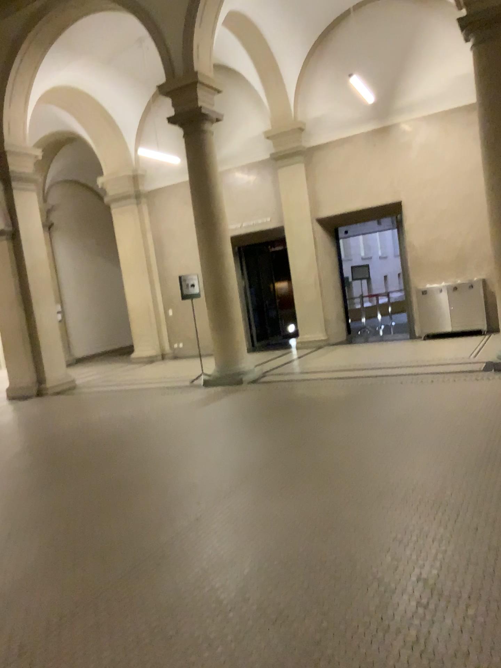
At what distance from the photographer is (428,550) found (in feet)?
9.11

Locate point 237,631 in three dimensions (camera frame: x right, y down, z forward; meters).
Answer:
(-0.05, 1.28, 2.34)

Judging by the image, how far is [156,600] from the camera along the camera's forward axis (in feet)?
8.73

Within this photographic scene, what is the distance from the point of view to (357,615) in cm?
232

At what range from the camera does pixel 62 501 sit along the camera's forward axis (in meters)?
4.22

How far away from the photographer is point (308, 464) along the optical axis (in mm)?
4281

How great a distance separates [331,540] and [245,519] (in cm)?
63

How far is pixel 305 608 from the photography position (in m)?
2.43

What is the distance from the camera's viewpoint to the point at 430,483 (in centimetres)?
360

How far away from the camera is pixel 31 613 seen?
2701 mm

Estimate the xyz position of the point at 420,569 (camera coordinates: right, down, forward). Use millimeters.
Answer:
(802, 1138, 2623)

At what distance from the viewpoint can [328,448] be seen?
458cm

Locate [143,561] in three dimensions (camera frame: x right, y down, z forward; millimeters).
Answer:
(-583, 1290, 3074)

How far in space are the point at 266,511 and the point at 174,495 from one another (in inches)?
31.5
